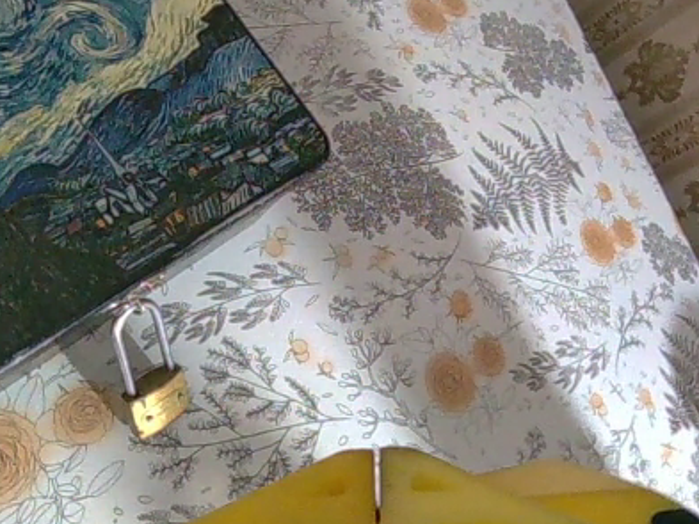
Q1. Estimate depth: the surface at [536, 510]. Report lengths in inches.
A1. I'd estimate 2.9in.

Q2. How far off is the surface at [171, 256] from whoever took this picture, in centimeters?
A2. It's about 28.3cm away.

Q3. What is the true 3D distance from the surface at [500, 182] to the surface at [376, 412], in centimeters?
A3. About 22.5cm apart.

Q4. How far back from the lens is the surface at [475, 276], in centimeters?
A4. 49.0cm, roughly.

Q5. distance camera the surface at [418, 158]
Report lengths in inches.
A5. Its depth is about 19.7in.

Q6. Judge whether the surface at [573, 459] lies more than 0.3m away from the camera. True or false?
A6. true

